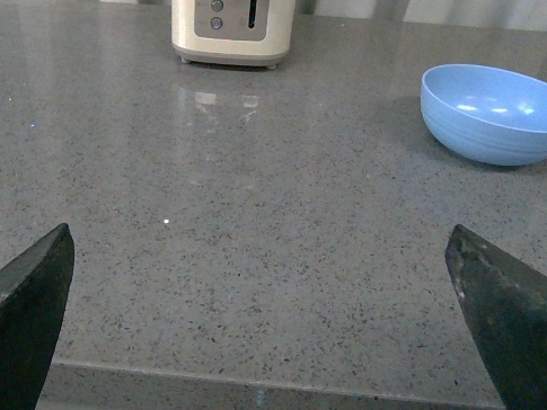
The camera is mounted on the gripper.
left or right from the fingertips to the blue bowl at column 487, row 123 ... right
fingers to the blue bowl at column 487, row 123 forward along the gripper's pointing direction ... 24.3 cm
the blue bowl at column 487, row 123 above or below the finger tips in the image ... above
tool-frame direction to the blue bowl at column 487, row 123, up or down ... down
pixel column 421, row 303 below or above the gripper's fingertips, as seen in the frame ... below
